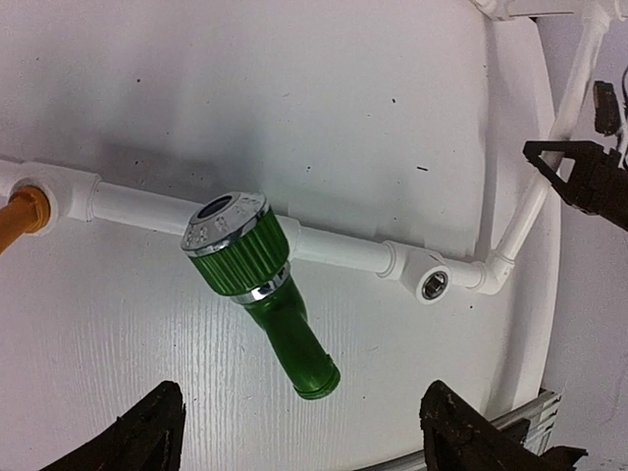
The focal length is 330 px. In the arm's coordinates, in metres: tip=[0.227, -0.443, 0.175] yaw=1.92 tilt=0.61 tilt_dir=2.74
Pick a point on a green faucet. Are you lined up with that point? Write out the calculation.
Green faucet: at (260, 294)
Going straight down, the gripper lands at: (211, 293)
Error right in the image ≈ -0.002 m
Error up in the image ≈ 0.026 m
Image right, in the arm's axes = (cos(yaw), sin(yaw)) = (cos(1.92), sin(1.92)) = (-0.342, 0.940)
Image up, in the arm's axes = (-sin(yaw), cos(yaw)) = (-0.940, -0.342)
Move = error right * image right + error up * image up = -0.002 * (-0.342, 0.940) + 0.026 * (-0.940, -0.342) = (-0.024, -0.011) m
New position = tip + move = (0.227, -0.443) + (-0.024, -0.011) = (0.203, -0.454) m
Distance to move = sqrt((-0.024)^2 + (-0.011)^2) = 0.026 m
Lined up (within 0.02 m)? 0.026 >= 0.02, so no
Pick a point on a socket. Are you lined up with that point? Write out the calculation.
Socket: at (433, 286)
Going straight down, the gripper lands at: (211, 293)
Error right in the image ≈ 0.170 m
Error up in the image ≈ 0.002 m
Image right, in the arm's axes = (cos(yaw), sin(yaw)) = (cos(1.92), sin(1.92)) = (-0.342, 0.940)
Image up, in the arm's axes = (-sin(yaw), cos(yaw)) = (-0.940, -0.342)
Move = error right * image right + error up * image up = 0.170 * (-0.342, 0.940) + 0.002 * (-0.940, -0.342) = (-0.060, 0.159) m
New position = tip + move = (0.227, -0.443) + (-0.060, 0.159) = (0.167, -0.284) m
Distance to move = sqrt((-0.060)^2 + 0.159^2) = 0.170 m
Lined up (within 0.02 m)? 0.170 >= 0.02, so no
